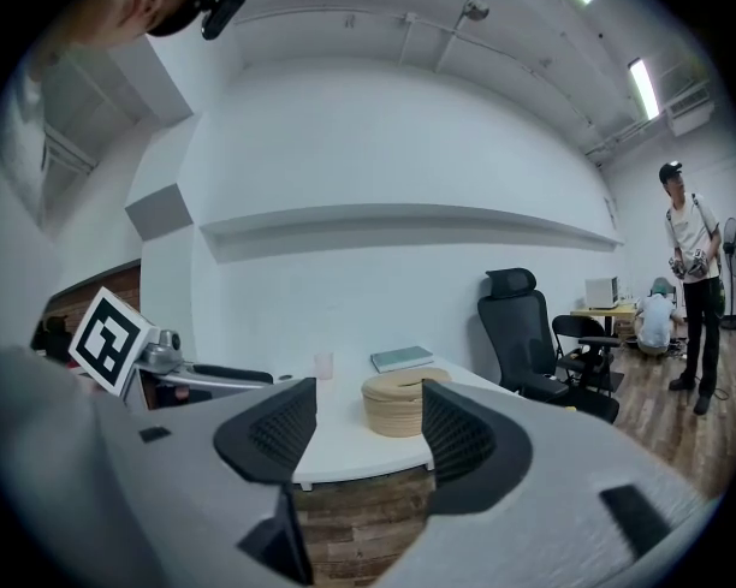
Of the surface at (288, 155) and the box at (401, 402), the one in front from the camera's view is the box at (401, 402).
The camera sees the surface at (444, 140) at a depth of 88.9 cm.
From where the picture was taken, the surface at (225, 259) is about 79.7 cm away.
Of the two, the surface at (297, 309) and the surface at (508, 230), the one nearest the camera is the surface at (297, 309).
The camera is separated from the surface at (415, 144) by 84.4 cm.
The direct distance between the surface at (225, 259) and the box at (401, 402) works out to 102.1 cm.
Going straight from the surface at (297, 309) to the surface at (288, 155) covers 77.3 cm.
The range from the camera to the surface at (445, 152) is 87.7 cm.
